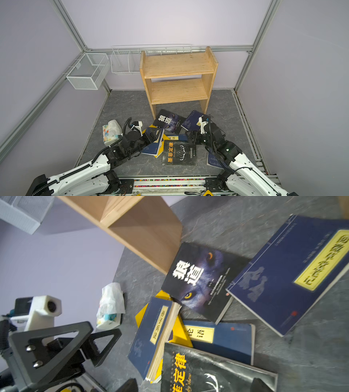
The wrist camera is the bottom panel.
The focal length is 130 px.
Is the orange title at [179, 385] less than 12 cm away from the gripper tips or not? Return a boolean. false
